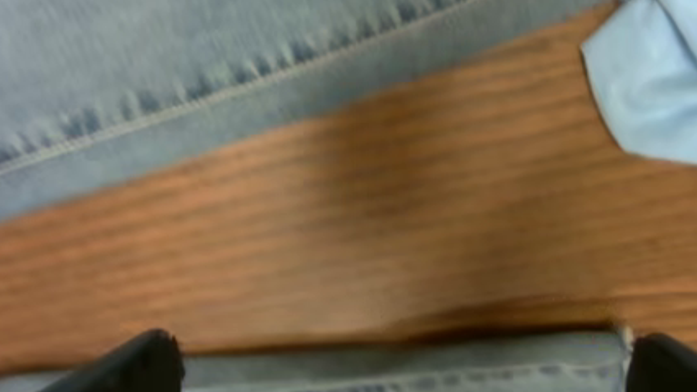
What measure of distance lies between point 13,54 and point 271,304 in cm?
15.2

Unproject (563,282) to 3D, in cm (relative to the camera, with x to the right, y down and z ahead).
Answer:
(10.0, 4.1, 24.1)

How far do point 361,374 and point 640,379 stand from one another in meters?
0.18

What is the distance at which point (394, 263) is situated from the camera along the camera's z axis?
0.802 feet

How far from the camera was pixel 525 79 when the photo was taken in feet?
0.72

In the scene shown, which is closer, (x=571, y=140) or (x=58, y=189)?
(x=571, y=140)

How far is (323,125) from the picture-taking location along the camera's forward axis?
0.756 ft

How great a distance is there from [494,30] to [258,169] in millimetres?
118

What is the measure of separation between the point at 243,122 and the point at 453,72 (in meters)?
0.09

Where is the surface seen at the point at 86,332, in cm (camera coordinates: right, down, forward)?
(-12.1, 6.3, 26.3)

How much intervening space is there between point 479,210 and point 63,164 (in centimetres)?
18.3

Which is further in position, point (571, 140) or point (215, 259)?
point (215, 259)

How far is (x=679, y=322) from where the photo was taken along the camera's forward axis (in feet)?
0.80

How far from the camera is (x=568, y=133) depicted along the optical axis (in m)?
0.22

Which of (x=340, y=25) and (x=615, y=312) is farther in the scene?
(x=615, y=312)

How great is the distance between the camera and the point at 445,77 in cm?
22.1

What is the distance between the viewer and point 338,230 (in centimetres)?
24.2

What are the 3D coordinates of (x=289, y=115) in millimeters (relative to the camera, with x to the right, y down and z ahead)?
(-25, -35, 230)

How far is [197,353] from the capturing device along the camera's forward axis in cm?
26.3

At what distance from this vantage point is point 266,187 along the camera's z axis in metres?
0.24
